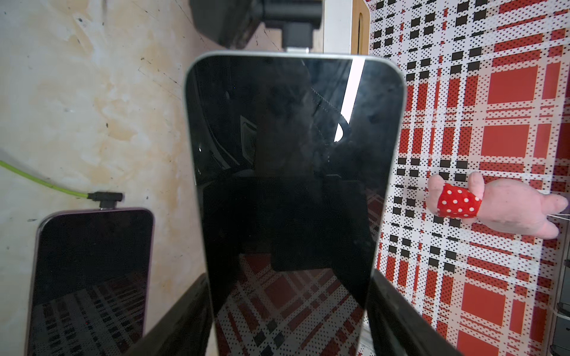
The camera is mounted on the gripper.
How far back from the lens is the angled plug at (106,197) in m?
0.172 meters

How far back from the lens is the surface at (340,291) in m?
0.081 meters

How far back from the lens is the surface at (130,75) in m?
0.179 meters

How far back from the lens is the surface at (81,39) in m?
0.152 meters

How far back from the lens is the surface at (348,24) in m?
0.394 meters

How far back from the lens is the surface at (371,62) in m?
0.065 meters

